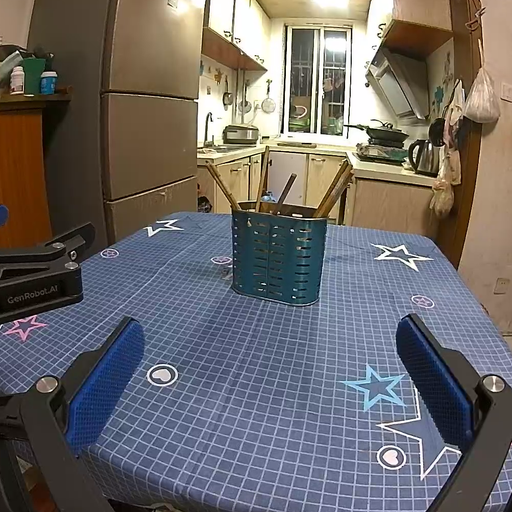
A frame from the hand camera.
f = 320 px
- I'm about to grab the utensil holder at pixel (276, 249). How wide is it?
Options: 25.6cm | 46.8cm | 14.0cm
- 14.0cm
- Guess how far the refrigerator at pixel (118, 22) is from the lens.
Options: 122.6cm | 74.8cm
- 74.8cm
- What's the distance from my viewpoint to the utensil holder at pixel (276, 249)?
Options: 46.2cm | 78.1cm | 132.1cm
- 46.2cm
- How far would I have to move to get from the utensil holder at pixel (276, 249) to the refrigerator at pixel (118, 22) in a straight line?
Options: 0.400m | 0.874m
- 0.874m
